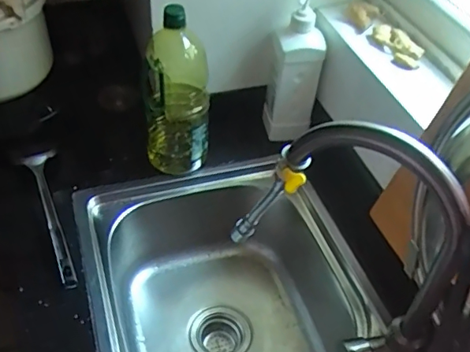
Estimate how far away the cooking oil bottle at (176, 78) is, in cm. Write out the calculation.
Opposite edges: (171, 3), (180, 175)
True span: about 29.4 cm
Span in the image = sqrt((180 - 171)^2 + (175 - 3)^2) = 172 px
Focal length: about 510 px
Distance = focal length * true span / span in the image = 510 * 29.4 / 172 = 87.2 cm
